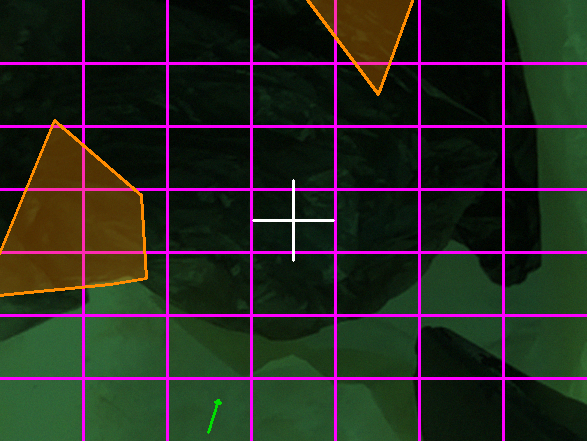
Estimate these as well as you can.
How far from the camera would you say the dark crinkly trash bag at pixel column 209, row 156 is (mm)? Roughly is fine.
198 millimetres
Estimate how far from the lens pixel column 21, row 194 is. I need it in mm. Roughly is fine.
206 millimetres
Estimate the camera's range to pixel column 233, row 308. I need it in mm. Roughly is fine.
214 millimetres
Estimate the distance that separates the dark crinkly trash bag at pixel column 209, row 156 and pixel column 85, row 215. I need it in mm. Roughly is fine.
36 millimetres
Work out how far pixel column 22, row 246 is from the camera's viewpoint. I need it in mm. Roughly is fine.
211 millimetres
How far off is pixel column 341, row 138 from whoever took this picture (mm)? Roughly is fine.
201 millimetres
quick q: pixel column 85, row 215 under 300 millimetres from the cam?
yep
